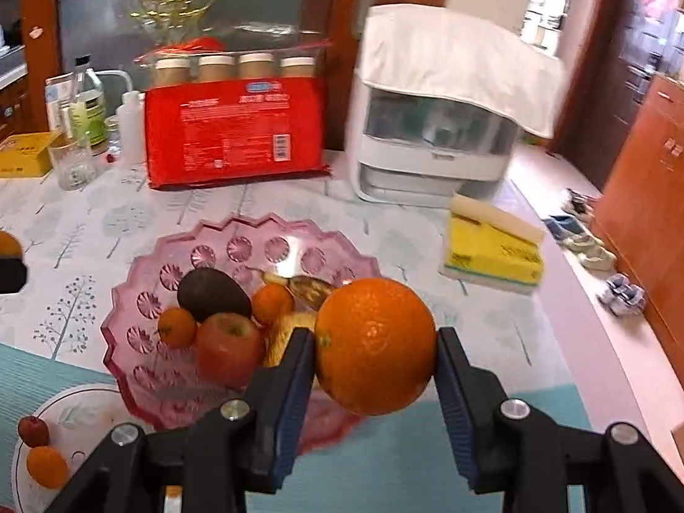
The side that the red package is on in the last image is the left.
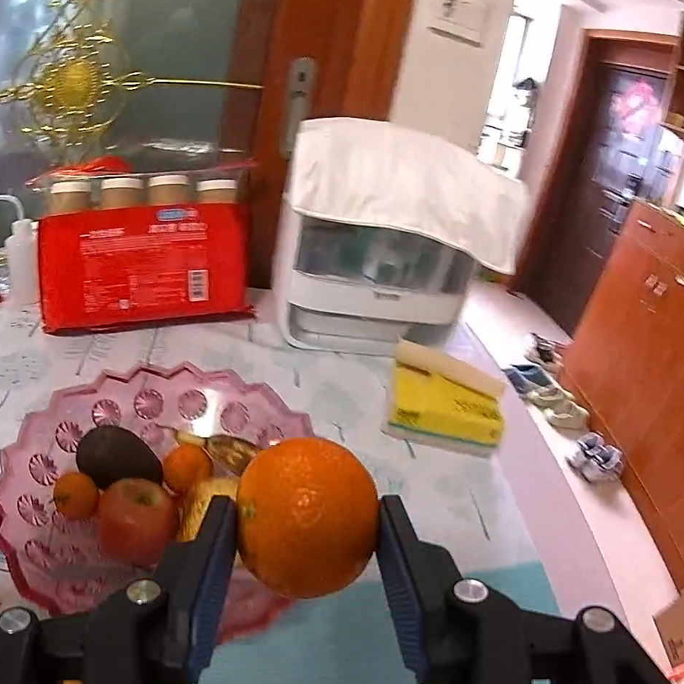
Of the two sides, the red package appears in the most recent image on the left.
